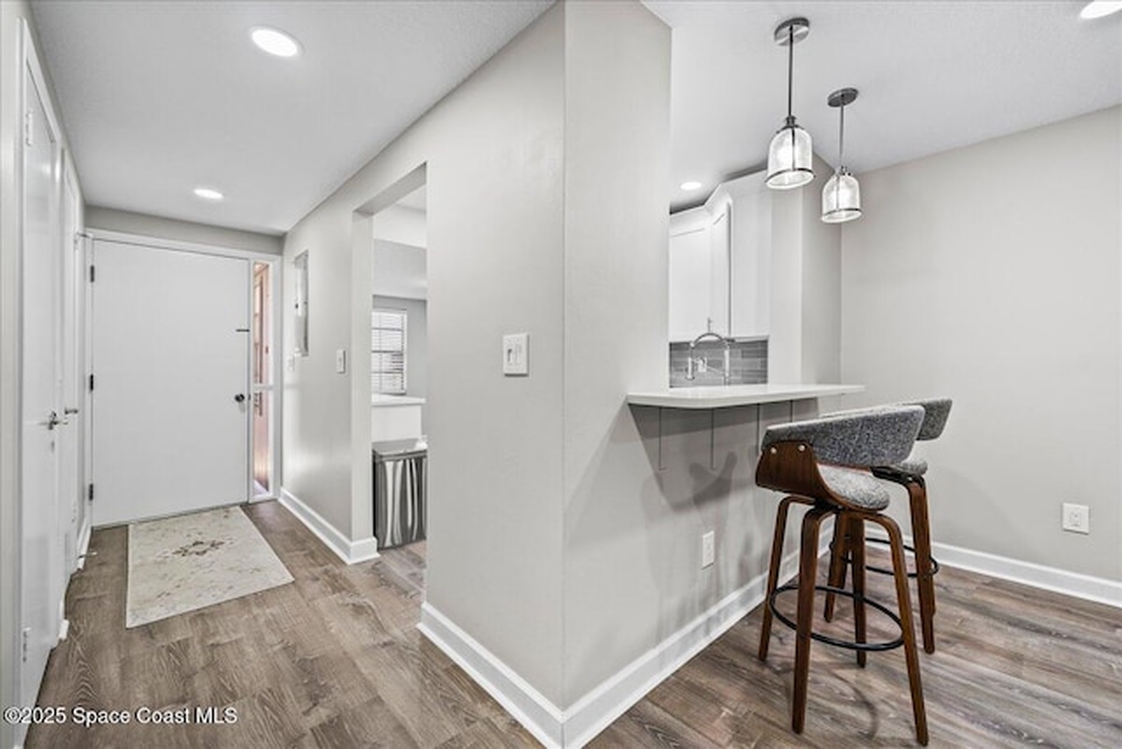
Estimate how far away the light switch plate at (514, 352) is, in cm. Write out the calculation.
Endpoints: (515, 333), (515, 377)
Physical span ≈ 14.3 cm
Apparent span = 377 − 333 = 44 px
Focal length ≈ 510 px
Depth = focal length × physical span ÷ apparent span = 510 × 14.3 ÷ 44 = 165.8 cm
